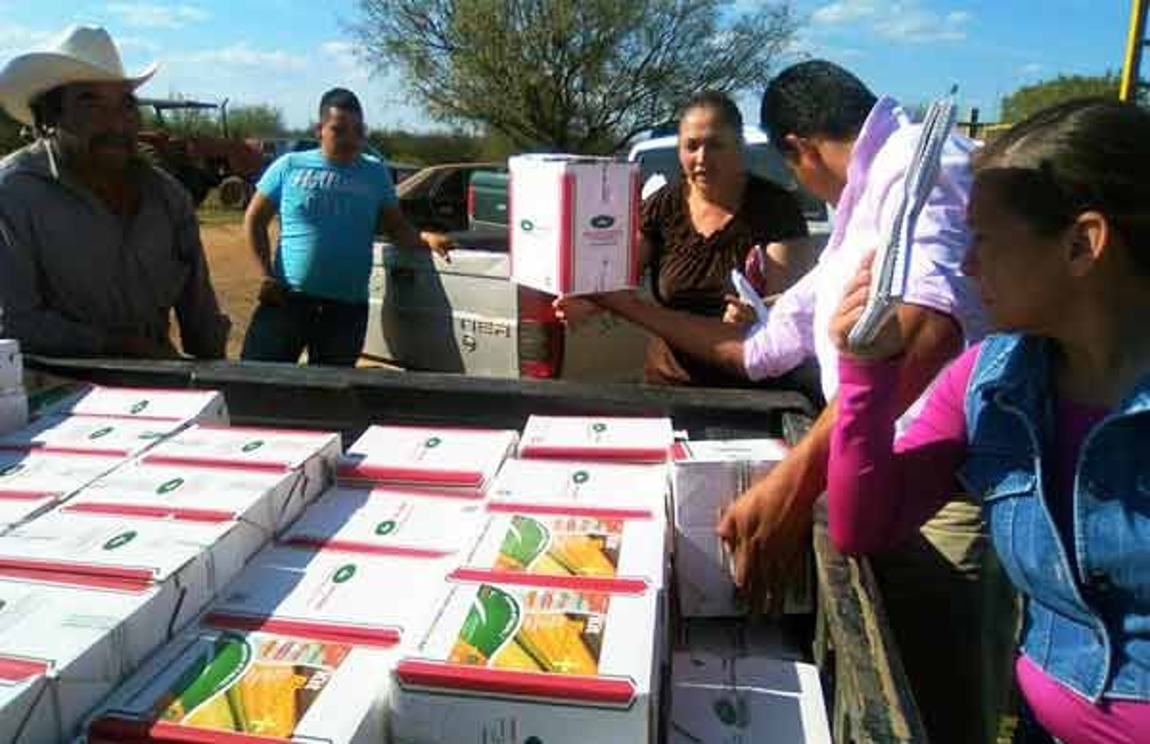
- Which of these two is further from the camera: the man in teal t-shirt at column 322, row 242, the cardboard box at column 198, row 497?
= man in teal t-shirt
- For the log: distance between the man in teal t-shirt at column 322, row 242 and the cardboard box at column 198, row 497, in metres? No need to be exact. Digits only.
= 2.4
